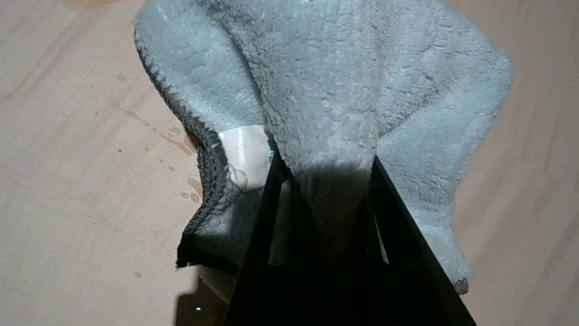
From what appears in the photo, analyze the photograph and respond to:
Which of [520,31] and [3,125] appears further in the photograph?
[520,31]

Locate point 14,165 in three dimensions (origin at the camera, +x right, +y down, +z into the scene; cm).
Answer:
(-12.7, 0.1, 17.2)

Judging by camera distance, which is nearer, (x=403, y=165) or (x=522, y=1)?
(x=403, y=165)

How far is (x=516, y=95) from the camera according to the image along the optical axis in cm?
21.4

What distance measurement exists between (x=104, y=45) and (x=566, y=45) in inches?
10.30

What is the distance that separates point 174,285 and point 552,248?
0.203 m

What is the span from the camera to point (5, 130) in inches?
6.82

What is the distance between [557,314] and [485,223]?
0.063 metres

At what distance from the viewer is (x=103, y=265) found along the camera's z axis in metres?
0.173

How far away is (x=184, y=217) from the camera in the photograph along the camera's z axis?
180 millimetres

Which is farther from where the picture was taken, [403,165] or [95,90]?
[95,90]

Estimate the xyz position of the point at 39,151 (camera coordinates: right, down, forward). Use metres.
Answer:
(-0.117, -0.005, 0.174)

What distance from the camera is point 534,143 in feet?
0.690

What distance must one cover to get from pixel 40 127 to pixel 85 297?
0.082m

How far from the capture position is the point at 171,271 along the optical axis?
177 mm

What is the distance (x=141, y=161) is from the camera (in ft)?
0.596

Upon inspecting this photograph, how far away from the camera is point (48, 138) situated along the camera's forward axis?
0.176 metres

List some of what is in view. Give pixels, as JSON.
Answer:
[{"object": "fluffy pale blue-green microfibre cloth", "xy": [330, 71]}]
